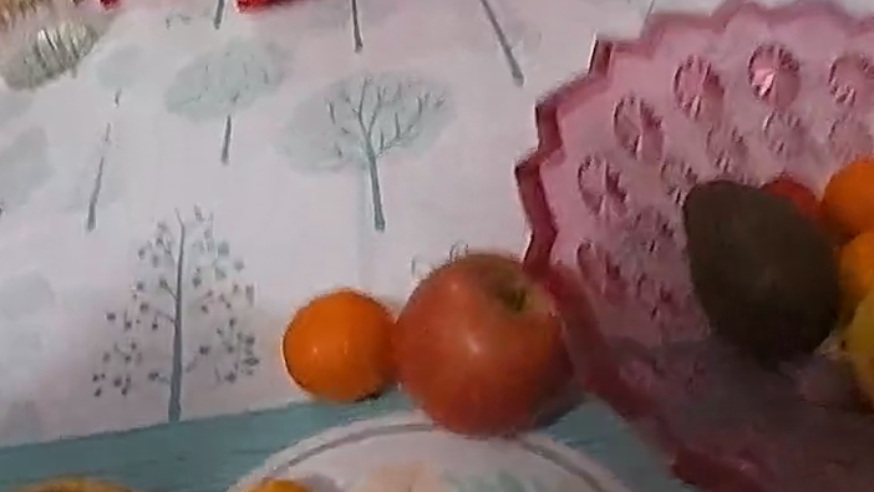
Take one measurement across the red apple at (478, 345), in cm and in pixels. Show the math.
Real size ≈ 6.4 cm
Edge pixels: (456, 257), (502, 436)
Size in pixels = sqrt((502 - 456)^2 + (436 - 257)^2) = 185 px
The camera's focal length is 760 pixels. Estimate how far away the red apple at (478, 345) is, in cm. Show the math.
Depth = focal length * real size / size in pixels = 760 * 6.4 / 185 = 26.3 cm
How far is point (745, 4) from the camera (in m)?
0.31
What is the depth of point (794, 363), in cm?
27.7
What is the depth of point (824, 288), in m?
0.24
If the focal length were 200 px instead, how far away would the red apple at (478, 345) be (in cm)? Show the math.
Depth = focal length * real size / size in pixels = 200 * 6.4 / 185 = 6.9 cm
